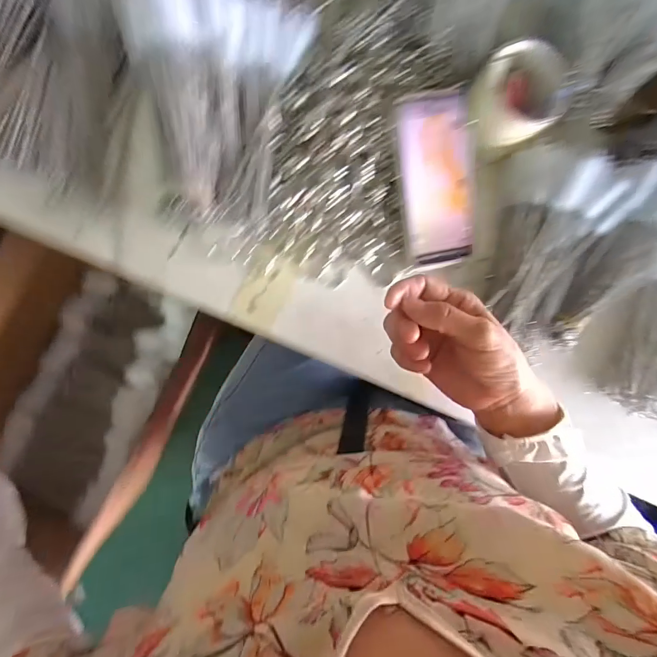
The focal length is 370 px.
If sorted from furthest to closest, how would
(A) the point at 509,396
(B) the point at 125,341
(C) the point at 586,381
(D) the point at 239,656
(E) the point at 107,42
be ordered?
(B) the point at 125,341 → (C) the point at 586,381 → (E) the point at 107,42 → (A) the point at 509,396 → (D) the point at 239,656

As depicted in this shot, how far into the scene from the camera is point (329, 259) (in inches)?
15.05

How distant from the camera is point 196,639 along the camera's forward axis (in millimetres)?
186

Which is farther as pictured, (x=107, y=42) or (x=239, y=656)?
(x=107, y=42)

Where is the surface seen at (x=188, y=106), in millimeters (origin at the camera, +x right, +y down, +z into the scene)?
(-122, -194, 322)

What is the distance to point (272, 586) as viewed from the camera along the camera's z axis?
8.00 inches

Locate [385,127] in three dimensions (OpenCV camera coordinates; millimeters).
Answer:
(55, -194, 355)

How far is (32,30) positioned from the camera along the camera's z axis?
32.3cm

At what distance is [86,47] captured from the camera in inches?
12.93

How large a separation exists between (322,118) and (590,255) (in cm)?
31.6

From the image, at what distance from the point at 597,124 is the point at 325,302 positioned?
0.358m

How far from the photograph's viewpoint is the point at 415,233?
378mm

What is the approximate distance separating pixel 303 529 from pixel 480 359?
159 mm

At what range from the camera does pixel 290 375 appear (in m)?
0.451

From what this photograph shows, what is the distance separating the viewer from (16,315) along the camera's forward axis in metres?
0.675

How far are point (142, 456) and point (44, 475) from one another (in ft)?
0.924

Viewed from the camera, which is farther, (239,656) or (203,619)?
(203,619)

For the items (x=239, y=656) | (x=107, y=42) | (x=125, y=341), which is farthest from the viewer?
(x=125, y=341)

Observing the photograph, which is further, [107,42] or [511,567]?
[107,42]

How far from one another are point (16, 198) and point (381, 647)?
42.4 cm

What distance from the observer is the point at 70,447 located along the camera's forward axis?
2.505 feet

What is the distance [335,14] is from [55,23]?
0.250 metres

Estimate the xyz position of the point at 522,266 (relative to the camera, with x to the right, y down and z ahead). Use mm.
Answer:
(204, -65, 386)
